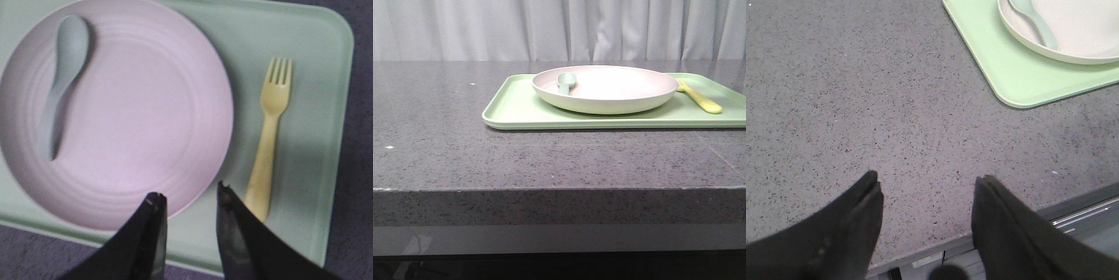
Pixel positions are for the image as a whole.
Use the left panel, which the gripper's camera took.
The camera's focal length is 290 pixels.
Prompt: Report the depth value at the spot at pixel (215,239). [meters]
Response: 0.274 m

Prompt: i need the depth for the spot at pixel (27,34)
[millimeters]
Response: 271 mm

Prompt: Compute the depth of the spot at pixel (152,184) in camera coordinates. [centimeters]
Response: 28.2 cm

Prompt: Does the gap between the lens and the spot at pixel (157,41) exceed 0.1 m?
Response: Yes

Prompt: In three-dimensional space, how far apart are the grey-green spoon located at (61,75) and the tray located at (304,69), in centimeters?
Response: 23.6 cm

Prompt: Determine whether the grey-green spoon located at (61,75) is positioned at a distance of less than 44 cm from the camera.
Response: Yes

